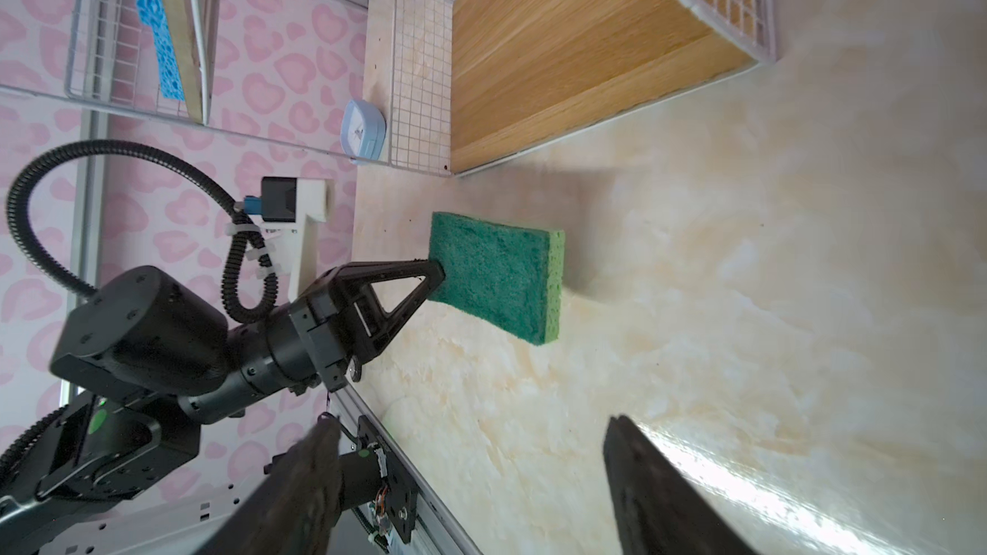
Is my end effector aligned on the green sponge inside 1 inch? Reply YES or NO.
NO
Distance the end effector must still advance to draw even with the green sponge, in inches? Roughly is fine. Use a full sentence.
Measured along the approach axis, the fingertips are short of the green sponge by 6 inches.
